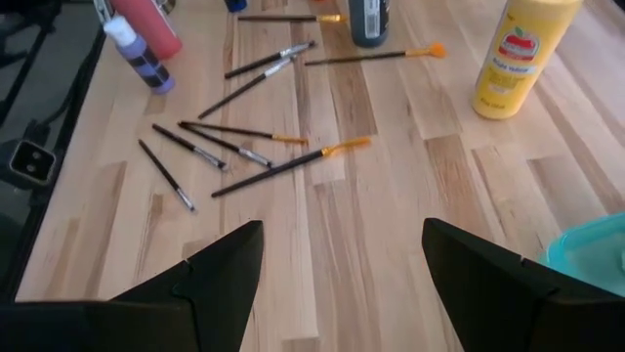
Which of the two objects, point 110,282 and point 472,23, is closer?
point 110,282

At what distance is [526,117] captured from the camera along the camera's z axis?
0.335 m

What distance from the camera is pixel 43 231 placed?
14.31 inches

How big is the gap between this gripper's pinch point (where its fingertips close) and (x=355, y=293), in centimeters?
19.2

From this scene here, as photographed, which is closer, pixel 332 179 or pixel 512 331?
pixel 512 331

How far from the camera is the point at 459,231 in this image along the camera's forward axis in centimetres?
9.2

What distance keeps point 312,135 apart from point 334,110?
1.69 inches

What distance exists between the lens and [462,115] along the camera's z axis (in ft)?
1.144

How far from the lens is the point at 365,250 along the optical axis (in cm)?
29.6

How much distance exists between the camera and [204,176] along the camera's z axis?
364mm

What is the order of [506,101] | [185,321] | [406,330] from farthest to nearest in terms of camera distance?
1. [506,101]
2. [406,330]
3. [185,321]

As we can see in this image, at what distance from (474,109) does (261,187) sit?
24.9 cm

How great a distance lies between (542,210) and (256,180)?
0.282 m

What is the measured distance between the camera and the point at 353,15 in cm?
39.1

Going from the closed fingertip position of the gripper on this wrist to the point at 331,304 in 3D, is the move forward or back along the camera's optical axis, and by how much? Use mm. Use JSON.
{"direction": "forward", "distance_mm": 169}

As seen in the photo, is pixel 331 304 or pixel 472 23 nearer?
pixel 331 304

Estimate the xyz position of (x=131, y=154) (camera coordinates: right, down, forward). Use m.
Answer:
(-0.238, -0.028, 0.398)

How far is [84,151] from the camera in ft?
1.357

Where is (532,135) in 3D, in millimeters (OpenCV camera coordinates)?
(221, -42, 324)

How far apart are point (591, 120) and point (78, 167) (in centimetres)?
59.4

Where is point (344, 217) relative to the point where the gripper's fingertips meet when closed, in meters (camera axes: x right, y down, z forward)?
(0.015, 0.023, 0.206)

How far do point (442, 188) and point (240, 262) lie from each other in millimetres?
272

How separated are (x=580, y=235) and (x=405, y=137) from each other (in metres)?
0.175

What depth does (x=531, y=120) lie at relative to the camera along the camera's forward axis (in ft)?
1.089

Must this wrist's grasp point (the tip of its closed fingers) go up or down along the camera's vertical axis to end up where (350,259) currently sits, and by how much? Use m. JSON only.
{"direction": "down", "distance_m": 0.059}

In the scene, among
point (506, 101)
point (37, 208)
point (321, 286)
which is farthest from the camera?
point (37, 208)

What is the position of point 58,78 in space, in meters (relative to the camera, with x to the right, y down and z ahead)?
(-1.554, -0.579, 1.864)
